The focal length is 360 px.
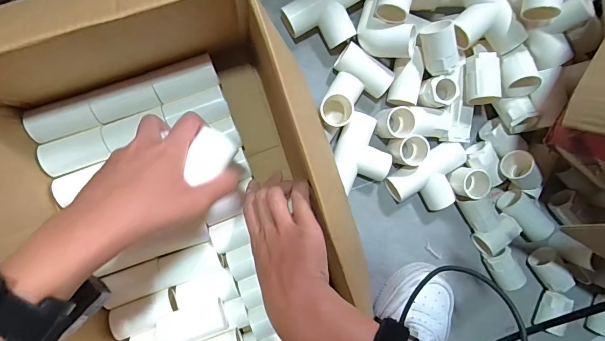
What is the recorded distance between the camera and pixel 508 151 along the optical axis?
1.518ft

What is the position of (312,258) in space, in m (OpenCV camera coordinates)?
(0.008, 0.071, 0.295)

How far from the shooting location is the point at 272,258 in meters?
0.31

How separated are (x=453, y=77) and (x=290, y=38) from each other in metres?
0.21

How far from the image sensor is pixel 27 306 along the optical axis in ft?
0.66

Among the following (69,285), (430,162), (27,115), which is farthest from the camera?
(430,162)

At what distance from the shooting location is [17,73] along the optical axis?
301 mm

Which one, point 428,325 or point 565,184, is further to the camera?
point 565,184

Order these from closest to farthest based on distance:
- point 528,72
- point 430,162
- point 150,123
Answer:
point 150,123 < point 528,72 < point 430,162

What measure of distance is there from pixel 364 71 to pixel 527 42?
0.20 m

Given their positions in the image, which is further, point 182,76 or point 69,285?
point 182,76

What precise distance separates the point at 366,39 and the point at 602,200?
37.2 centimetres

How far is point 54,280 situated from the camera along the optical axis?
0.21 metres

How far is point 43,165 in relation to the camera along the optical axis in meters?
0.38

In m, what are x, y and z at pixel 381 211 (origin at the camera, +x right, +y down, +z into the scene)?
(0.105, 0.055, 0.486)

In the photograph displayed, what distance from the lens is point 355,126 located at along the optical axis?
442 millimetres

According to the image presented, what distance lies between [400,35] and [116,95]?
12.39 inches

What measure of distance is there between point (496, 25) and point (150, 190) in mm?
409

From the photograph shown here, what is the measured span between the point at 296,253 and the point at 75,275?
0.15 m

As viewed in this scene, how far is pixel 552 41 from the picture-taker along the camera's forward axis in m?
0.41

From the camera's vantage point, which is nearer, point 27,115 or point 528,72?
point 27,115

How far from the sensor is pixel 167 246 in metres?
0.41

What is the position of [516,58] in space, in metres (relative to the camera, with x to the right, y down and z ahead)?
(0.248, -0.129, 0.421)
